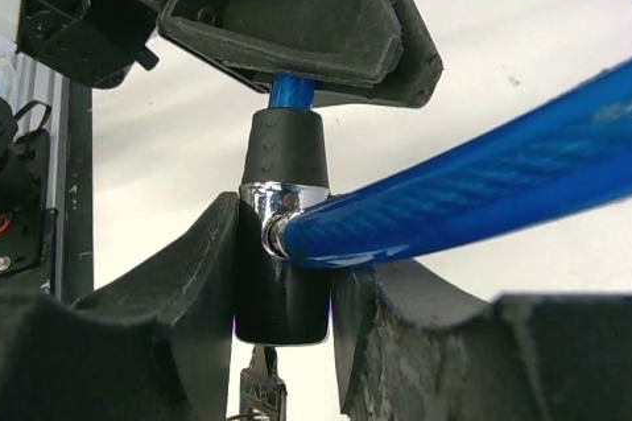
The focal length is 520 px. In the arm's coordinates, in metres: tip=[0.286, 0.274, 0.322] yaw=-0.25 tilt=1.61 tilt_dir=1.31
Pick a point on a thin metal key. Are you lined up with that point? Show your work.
Thin metal key: at (263, 399)
Going straight down, the gripper lands at: (284, 206)
Offset right in the image ≈ -0.007 m
Offset up in the image ≈ -0.048 m
Image right, in the arm's axes = (cos(yaw), sin(yaw)) = (cos(-0.25), sin(-0.25)) = (0.969, -0.247)
Image up, in the arm's axes = (-sin(yaw), cos(yaw)) = (0.247, 0.969)
Move = offset right × image right + offset up × image up = -0.007 × (0.969, -0.247) + (-0.048) × (0.247, 0.969) = (-0.019, -0.045) m
New position = tip + move = (0.286, 0.274) + (-0.019, -0.045) = (0.267, 0.229) m
Distance to move = √((-0.019)² + (-0.045)²) = 0.049 m
Lined up (within 0.02 m)? 0.049 ≥ 0.02, so no
